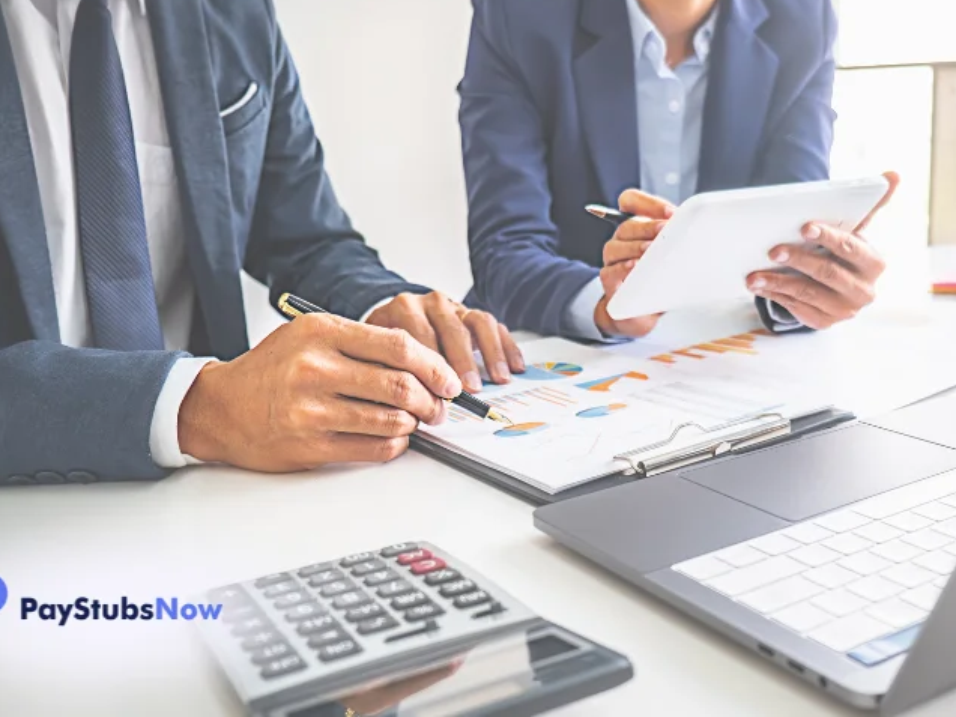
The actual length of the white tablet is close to 225 mm.
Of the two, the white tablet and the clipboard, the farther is the white tablet.
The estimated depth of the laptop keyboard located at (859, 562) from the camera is 575 mm.
